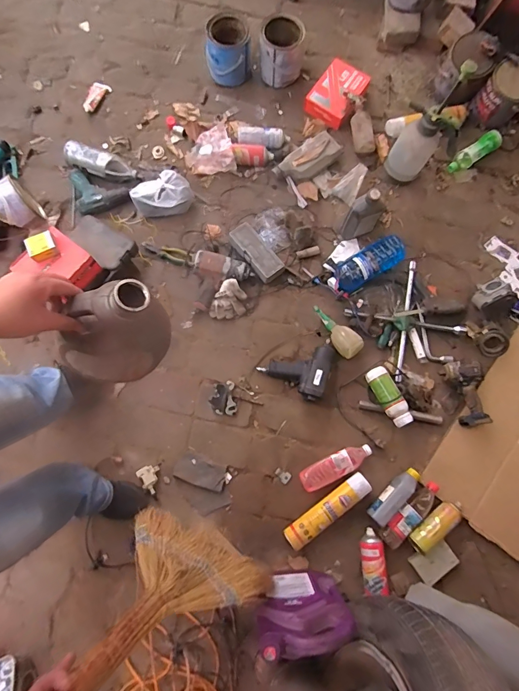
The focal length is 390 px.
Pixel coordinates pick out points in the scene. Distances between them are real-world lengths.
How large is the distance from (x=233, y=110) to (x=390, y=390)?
1144mm

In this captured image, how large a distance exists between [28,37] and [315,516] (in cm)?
195.1

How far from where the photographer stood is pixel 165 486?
45.44 inches

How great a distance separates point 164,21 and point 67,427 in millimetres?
1554

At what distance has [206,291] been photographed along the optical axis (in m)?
1.253

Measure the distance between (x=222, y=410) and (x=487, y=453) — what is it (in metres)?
0.781

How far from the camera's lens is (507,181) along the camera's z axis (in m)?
1.348

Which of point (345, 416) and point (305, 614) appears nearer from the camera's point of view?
point (305, 614)

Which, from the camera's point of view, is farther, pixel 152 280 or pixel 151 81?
pixel 151 81

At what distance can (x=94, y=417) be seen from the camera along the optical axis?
119.8cm

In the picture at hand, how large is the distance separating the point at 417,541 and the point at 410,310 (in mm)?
663

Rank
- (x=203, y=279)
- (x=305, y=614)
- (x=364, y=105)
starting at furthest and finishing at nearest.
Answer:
1. (x=364, y=105)
2. (x=203, y=279)
3. (x=305, y=614)

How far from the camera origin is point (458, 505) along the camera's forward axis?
1.087 meters

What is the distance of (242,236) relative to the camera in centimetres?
126.6

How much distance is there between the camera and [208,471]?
3.808 ft

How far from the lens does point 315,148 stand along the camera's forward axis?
131.3 centimetres

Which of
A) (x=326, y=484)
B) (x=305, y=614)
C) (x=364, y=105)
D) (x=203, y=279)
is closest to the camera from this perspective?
(x=305, y=614)

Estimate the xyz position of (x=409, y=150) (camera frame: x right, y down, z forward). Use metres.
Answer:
(0.479, -0.621, 1.241)

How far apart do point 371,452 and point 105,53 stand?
171.1cm

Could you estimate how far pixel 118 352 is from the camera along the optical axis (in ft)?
1.901

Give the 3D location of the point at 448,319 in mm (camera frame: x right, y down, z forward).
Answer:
(599, -82, 1233)

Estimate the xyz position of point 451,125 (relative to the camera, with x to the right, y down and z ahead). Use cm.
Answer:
(54.5, -62.5, 110.6)
